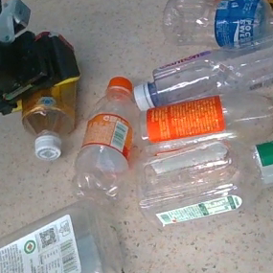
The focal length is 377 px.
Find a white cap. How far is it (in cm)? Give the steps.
Pixel: (47, 148)
Edge pixels: (34, 147), (60, 147)
Size in the image = 60 − 34 = 26 px
Actual size ≈ 3.0 cm
Distance = focal length × actual size ÷ size in the image = 377 × 3.0 ÷ 26 = 43.5 cm
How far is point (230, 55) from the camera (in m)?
0.409
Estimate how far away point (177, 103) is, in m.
0.382
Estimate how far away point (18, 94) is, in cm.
44.2
